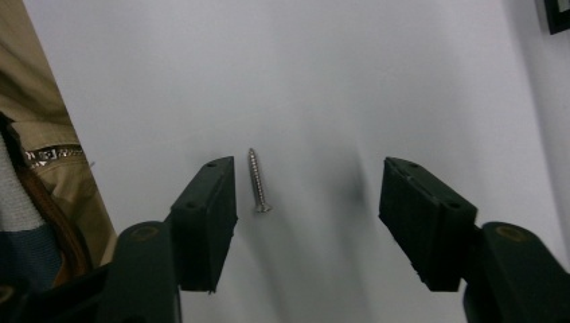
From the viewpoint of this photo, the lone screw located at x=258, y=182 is 11.4 centimetres away.
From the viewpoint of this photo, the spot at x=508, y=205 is 11.9 centimetres away.
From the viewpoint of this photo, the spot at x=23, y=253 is 16.9 centimetres away.
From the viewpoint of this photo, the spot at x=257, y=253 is 11.8 centimetres away.
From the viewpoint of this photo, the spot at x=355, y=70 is 11.2 centimetres away.
